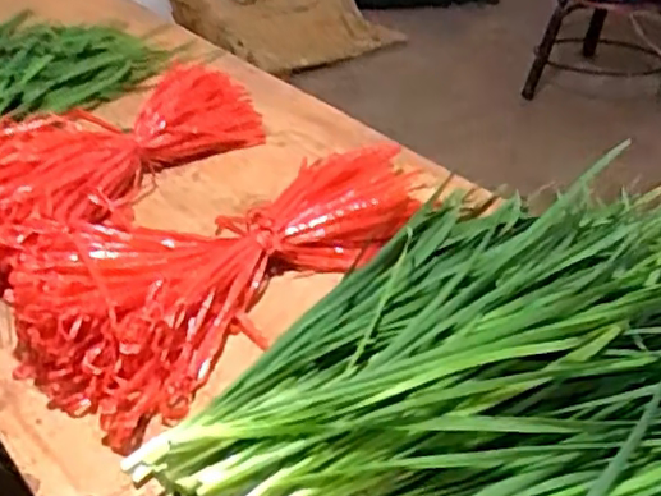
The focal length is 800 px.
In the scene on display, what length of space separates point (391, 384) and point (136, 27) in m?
0.71

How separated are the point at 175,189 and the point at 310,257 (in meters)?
0.17

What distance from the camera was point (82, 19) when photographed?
1.04 m

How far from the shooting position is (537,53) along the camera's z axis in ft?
6.74

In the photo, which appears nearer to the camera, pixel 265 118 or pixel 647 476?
pixel 647 476

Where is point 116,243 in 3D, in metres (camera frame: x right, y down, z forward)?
(-0.161, -0.003, 0.601)

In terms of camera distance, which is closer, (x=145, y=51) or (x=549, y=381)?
(x=549, y=381)

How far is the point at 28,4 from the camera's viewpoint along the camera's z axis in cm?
111.1

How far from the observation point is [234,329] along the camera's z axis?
0.59m

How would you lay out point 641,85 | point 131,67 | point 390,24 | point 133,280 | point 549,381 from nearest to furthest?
point 549,381 → point 133,280 → point 131,67 → point 641,85 → point 390,24

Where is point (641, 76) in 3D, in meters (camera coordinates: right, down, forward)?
(0.788, -0.436, 2.033)

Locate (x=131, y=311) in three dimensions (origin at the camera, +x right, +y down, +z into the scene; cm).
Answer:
(-14.1, 4.5, 56.4)

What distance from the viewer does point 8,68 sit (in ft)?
2.78

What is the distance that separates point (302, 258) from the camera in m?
0.64

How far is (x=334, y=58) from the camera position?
92.56 inches

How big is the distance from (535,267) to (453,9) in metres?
2.13

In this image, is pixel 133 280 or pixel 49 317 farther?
pixel 133 280

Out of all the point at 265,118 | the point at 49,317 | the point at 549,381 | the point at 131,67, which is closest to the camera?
the point at 549,381

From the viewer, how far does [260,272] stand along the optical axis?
0.63 metres

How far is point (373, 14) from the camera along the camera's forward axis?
7.721 feet

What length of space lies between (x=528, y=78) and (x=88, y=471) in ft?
6.17

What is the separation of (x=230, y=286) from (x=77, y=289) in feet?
0.36

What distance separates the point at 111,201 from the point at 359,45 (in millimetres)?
1734
